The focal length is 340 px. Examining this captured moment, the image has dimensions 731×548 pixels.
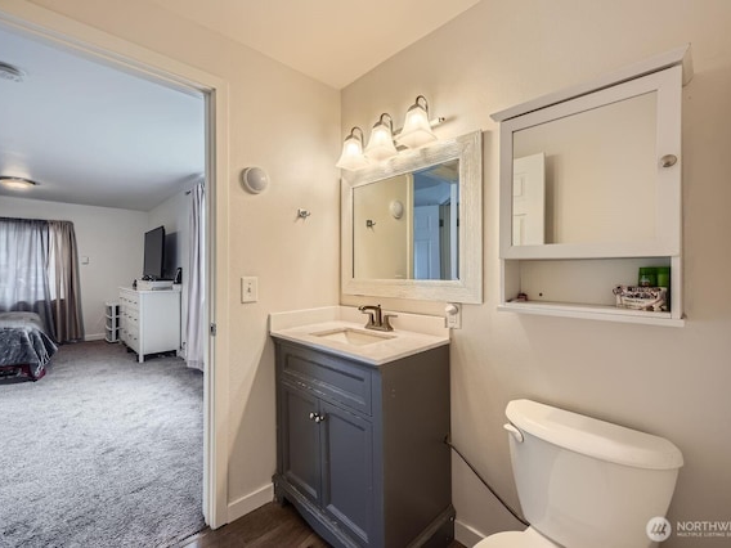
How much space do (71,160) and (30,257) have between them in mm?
2965

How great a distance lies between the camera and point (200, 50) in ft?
4.96

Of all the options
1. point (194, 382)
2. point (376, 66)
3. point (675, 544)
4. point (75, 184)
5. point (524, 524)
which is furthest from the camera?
point (75, 184)

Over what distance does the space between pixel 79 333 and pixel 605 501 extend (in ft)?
23.2

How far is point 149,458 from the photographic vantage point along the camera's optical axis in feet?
6.91

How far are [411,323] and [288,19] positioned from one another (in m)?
1.51

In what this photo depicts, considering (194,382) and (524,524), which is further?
(194,382)

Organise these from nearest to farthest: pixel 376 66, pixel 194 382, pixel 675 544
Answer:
pixel 675 544
pixel 376 66
pixel 194 382

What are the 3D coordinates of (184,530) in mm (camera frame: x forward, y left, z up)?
(1519, 832, -1177)

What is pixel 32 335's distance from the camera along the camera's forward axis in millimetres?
3707

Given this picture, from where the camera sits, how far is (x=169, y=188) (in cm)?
454

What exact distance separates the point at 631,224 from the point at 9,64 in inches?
118

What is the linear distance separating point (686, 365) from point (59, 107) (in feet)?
11.7

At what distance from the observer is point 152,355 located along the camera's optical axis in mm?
4517

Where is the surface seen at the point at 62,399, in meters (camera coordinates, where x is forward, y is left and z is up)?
(3.04, 2.82, -1.17)

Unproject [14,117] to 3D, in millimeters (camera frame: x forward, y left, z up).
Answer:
(2380, 2570, 1144)

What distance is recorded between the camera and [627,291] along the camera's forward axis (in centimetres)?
106

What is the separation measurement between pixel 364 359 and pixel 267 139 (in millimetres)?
1237

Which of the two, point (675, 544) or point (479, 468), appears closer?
point (675, 544)

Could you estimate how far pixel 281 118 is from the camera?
1798mm

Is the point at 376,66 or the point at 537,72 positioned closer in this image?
the point at 537,72

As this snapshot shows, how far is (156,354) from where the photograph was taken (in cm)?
454

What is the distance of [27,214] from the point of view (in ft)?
16.8
